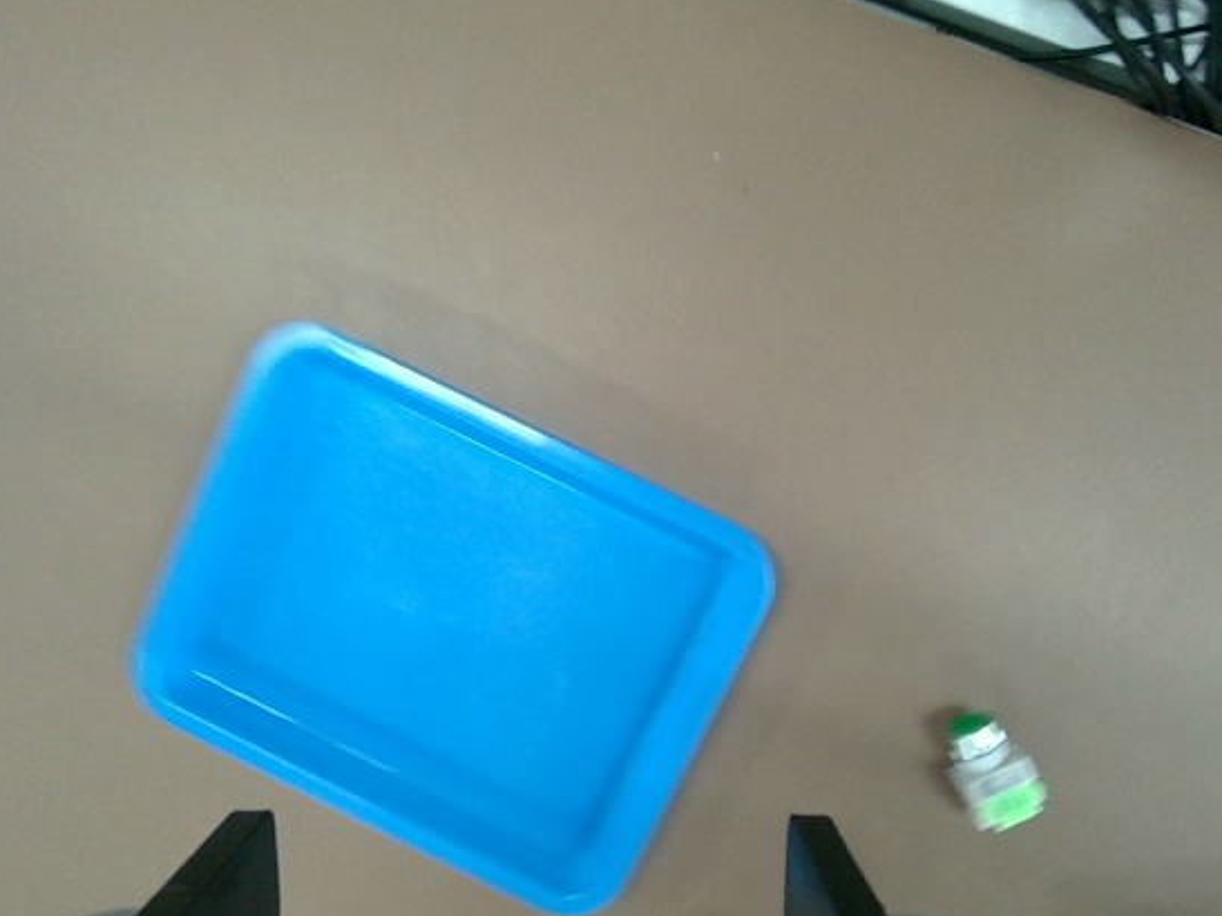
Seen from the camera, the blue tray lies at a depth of 54.2 centimetres.
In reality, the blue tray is 33.5 centimetres wide.
